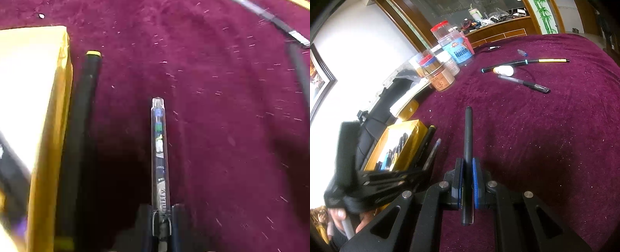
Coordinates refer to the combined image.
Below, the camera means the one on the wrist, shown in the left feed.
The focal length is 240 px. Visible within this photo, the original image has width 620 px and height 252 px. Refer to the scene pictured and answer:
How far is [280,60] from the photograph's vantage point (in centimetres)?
22.2

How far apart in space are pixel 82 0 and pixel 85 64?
0.359 feet

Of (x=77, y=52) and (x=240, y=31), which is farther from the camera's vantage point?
(x=240, y=31)

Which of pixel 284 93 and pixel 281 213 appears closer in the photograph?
pixel 281 213

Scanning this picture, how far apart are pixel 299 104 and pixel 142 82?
0.479 feet

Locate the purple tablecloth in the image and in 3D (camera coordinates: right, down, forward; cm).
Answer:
[211, 69], at (4.8, -4.8, 19.7)

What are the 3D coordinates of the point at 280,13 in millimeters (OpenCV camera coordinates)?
(173, -163, 277)

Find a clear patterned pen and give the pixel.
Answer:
(159, 162)

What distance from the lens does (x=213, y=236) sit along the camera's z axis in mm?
132

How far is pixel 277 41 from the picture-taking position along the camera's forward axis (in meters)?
0.239

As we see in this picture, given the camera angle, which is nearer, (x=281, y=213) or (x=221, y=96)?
(x=281, y=213)

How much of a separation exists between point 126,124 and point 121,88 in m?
0.032

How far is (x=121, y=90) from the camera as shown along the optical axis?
6.87 inches

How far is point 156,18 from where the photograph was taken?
22.3 centimetres

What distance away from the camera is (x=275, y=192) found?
0.150 metres

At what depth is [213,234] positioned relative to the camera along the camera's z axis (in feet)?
0.434

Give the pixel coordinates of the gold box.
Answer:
(52, 135)

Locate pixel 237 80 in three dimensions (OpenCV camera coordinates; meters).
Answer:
(0.070, -0.040, 0.196)

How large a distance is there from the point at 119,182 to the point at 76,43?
0.129 meters

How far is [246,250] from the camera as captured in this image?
12.9 cm
